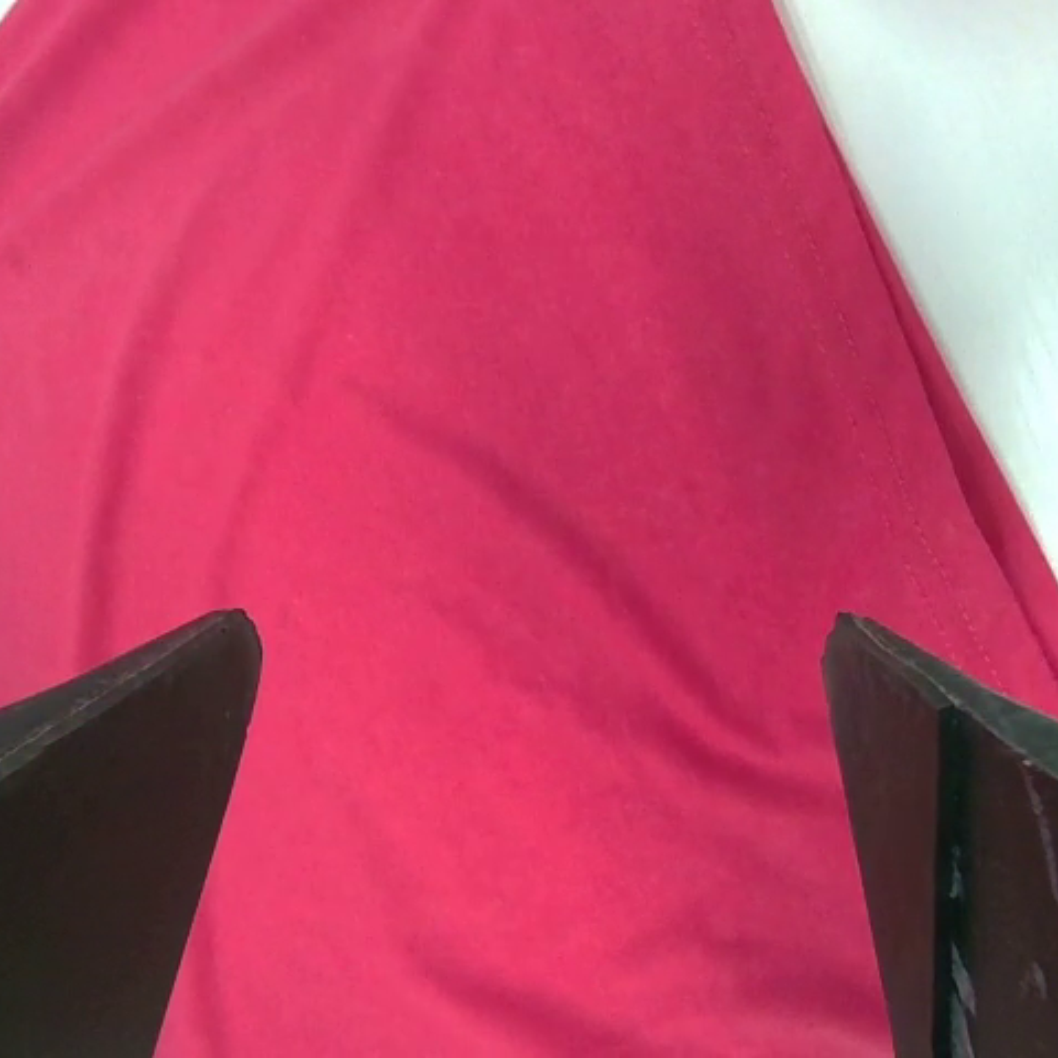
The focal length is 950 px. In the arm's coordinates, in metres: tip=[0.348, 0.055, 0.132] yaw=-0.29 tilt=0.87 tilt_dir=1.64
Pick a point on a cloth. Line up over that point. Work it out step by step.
Cloth: at (358, 318)
Spot straight below the gripper: (717, 559)
Offset right in the picture ≈ -0.113 m
Offset up in the picture ≈ 0.071 m
Picture right, in the arm's axes = (cos(yaw), sin(yaw)) = (cos(-0.29), sin(-0.29)) = (0.958, -0.286)
Picture up, in the arm's axes = (-sin(yaw), cos(yaw)) = (0.286, 0.958)
Move = offset right × picture right + offset up × picture up = -0.113 × (0.958, -0.286) + 0.071 × (0.286, 0.958) = (-0.088, 0.100) m
New position = tip + move = (0.348, 0.055) + (-0.088, 0.100) = (0.260, 0.155) m
Length of the move = √((-0.088)² + 0.100²) = 0.133 m
Lined up already (within 0.02 m)? 0.133 ≥ 0.02, so no
